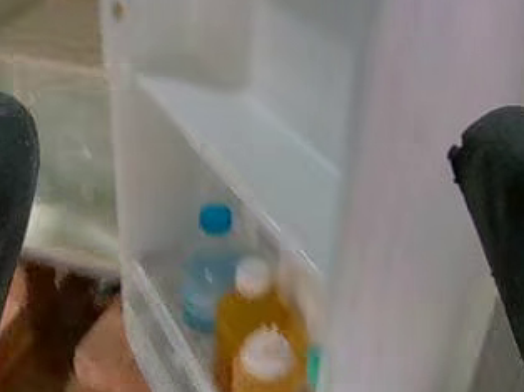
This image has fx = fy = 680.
As the camera sees it, how much left or right, up or down, and forward or back does the orange bottle at column 254, row 304 need to travel to get to the white nozzle cap at column 269, row 359? In centimetres, please. Right by 0.9 centimeters, down by 3.2 centimeters, back by 3.2 centimeters
Can you tell me if the white nozzle cap at column 269, row 359 is too wide for a gripper that opens to 9 centimeters? Yes or no? No
